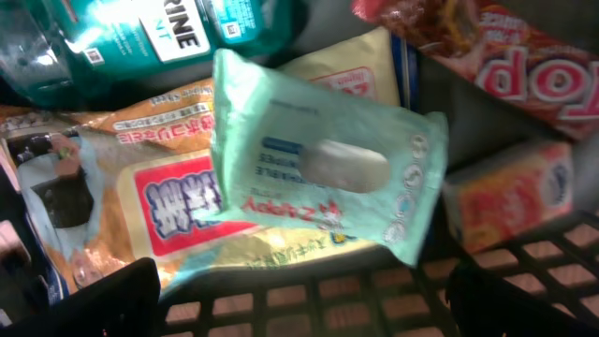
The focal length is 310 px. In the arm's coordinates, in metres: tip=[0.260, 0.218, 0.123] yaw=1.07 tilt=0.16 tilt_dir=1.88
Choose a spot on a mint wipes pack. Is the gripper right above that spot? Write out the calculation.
Mint wipes pack: pixel (322, 168)
Going straight down, the gripper lands at: (287, 200)
Error right in the image ~ 0.017 m
Error up in the image ~ 0.015 m
Image right, in the arm's axes = (cos(yaw), sin(yaw)) = (cos(1.07), sin(1.07)) = (0.480, 0.877)
Image up, in the arm's axes = (-sin(yaw), cos(yaw)) = (-0.877, 0.480)
Move = error right * image right + error up * image up = 0.017 * (0.480, 0.877) + 0.015 * (-0.877, 0.480) = (-0.005, 0.022) m
Target = tip + move = (0.260, 0.218) + (-0.005, 0.022) = (0.255, 0.240) m
Length of the move = sqrt((-0.005)**2 + 0.022**2) = 0.023 m
Lined up (within 0.02 m)? 0.023 >= 0.02, so no
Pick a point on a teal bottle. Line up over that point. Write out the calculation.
Teal bottle: pixel (140, 37)
Going straight down, the gripper lands at: (287, 200)
Error right in the image ~ -0.063 m
Error up in the image ~ 0.073 m
Image right, in the arm's axes = (cos(yaw), sin(yaw)) = (cos(1.07), sin(1.07)) = (0.480, 0.877)
Image up, in the arm's axes = (-sin(yaw), cos(yaw)) = (-0.877, 0.480)
Move = error right * image right + error up * image up = -0.063 * (0.480, 0.877) + 0.073 * (-0.877, 0.480) = (-0.094, -0.020) m
Target = tip + move = (0.260, 0.218) + (-0.094, -0.020) = (0.166, 0.198) m
Length of the move = sqrt((-0.094)**2 + (-0.020)**2) = 0.096 m
Lined up before moving (within 0.02 m)? 0.096 >= 0.02, so no
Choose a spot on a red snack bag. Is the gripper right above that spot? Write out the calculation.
Red snack bag: pixel (524, 65)
Going straight down, the gripper lands at: (287, 200)
Error right in the image ~ 0.131 m
Error up in the image ~ 0.064 m
Image right, in the arm's axes = (cos(yaw), sin(yaw)) = (cos(1.07), sin(1.07)) = (0.480, 0.877)
Image up, in the arm's axes = (-sin(yaw), cos(yaw)) = (-0.877, 0.480)
Move = error right * image right + error up * image up = 0.131 * (0.480, 0.877) + 0.064 * (-0.877, 0.480) = (0.007, 0.146) m
Target = tip + move = (0.260, 0.218) + (0.007, 0.146) = (0.267, 0.364) m
Length of the move = sqrt(0.007**2 + 0.146**2) = 0.146 m
Lined up (within 0.02 m)? 0.146 >= 0.02, so no
